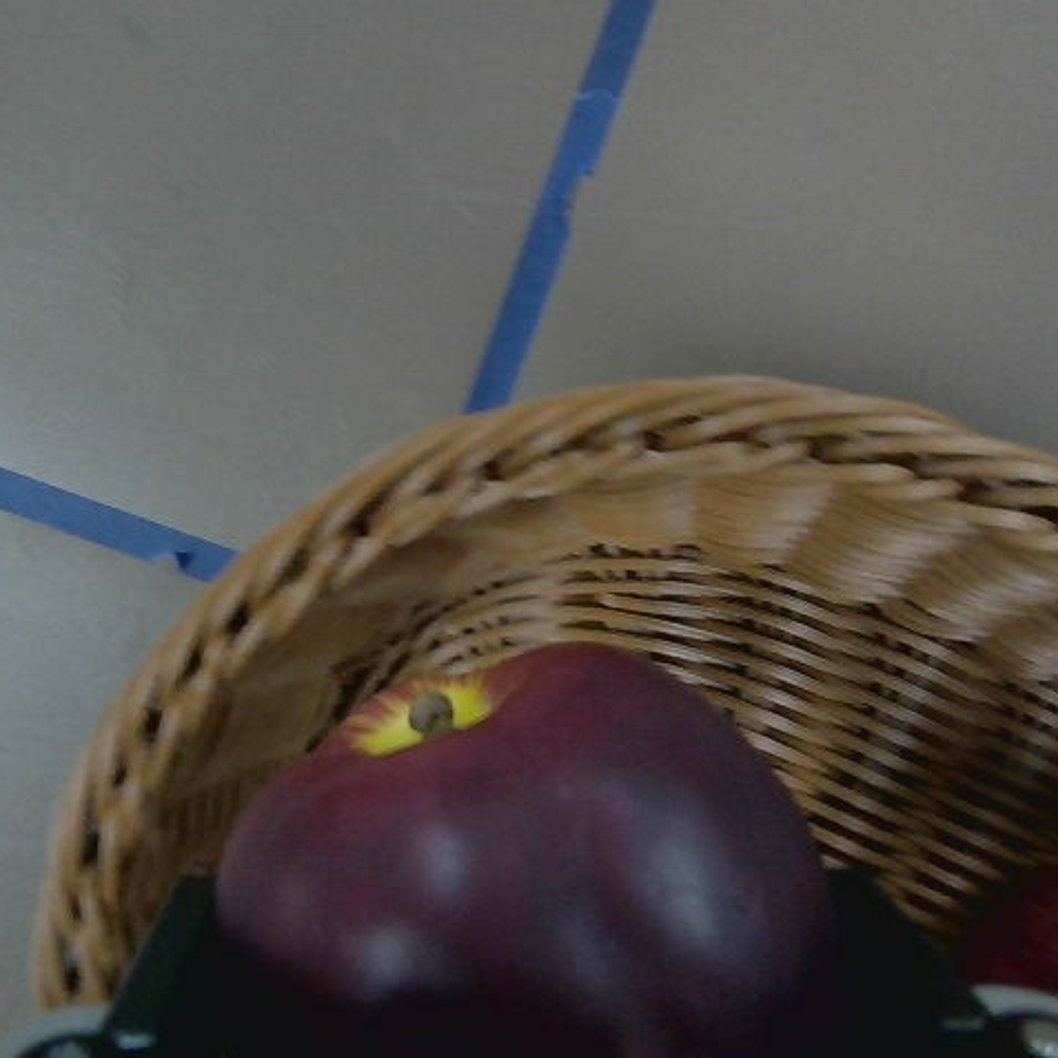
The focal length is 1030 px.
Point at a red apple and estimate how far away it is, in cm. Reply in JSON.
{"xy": [535, 859], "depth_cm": 12.3}
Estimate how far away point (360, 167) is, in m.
0.24
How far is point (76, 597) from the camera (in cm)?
25.6
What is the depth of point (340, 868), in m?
0.13
